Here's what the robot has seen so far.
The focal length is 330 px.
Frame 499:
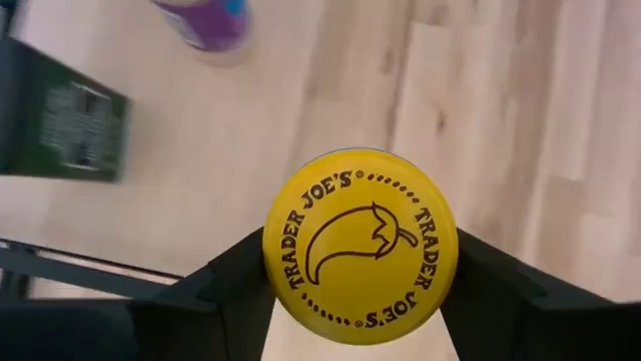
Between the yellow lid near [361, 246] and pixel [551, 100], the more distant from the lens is pixel [551, 100].
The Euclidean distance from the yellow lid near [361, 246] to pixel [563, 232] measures 39.6 cm.
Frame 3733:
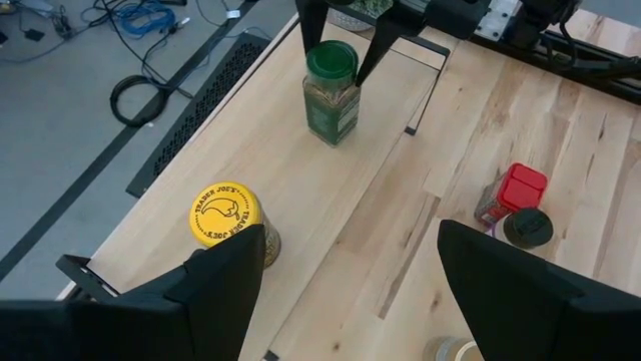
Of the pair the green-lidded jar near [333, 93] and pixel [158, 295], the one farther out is the green-lidded jar near [333, 93].
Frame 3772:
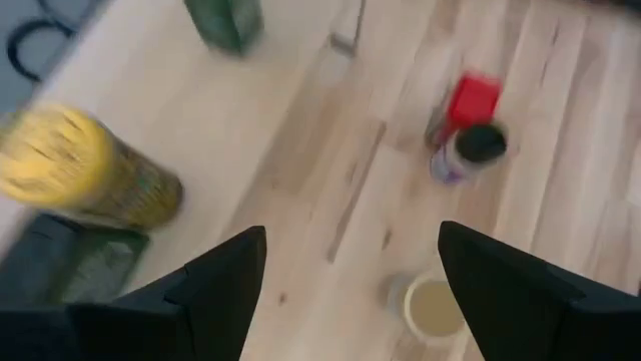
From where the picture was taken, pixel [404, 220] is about 40.4 cm away.
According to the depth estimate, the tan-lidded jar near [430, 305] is 27.6 cm from the camera.
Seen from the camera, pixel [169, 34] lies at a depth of 28.3 cm.
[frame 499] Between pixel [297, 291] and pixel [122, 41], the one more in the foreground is pixel [297, 291].
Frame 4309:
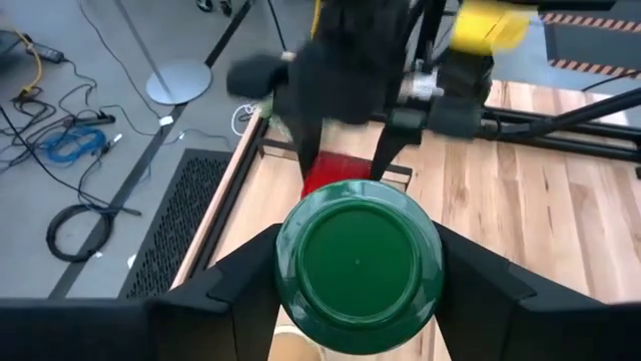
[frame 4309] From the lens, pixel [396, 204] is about 8.6 cm away.
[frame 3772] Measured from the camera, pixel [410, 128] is 43.3 cm away.
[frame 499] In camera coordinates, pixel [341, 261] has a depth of 7.4 cm.
